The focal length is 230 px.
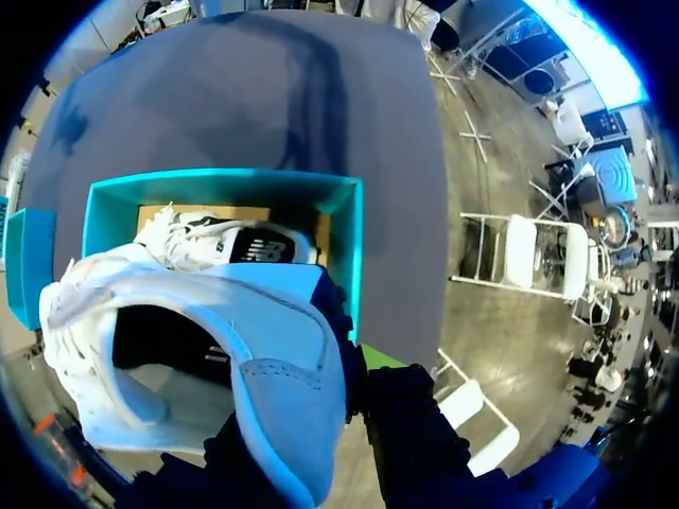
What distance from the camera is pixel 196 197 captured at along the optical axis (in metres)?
0.27

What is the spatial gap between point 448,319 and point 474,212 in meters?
0.78

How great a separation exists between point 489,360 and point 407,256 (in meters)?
1.83

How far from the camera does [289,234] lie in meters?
0.24

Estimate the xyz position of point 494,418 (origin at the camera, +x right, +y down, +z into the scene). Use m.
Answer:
(1.780, 1.793, 1.573)

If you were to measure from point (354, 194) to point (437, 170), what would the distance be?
0.28m

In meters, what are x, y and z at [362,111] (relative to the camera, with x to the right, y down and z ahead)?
(0.048, -0.290, 0.369)

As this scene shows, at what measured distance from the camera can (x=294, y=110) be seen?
34.2 centimetres

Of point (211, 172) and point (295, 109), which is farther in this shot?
point (295, 109)

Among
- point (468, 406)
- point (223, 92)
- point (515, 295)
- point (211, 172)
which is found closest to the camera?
point (211, 172)

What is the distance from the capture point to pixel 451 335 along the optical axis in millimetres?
1357

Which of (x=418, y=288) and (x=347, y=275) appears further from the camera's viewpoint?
(x=418, y=288)

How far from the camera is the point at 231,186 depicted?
23.0 centimetres

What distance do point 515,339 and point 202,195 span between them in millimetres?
2445

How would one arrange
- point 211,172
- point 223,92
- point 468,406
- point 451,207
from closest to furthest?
1. point 211,172
2. point 223,92
3. point 468,406
4. point 451,207

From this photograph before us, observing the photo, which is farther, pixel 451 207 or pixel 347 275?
pixel 451 207

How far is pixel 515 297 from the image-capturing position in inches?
59.47

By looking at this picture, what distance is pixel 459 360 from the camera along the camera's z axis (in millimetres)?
1387

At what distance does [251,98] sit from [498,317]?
203.4 cm

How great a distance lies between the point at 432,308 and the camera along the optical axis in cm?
40.4

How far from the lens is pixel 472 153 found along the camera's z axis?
1.38 metres

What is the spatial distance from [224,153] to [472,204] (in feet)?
5.18

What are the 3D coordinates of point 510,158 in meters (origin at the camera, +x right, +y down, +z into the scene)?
(1.663, -0.974, 1.508)
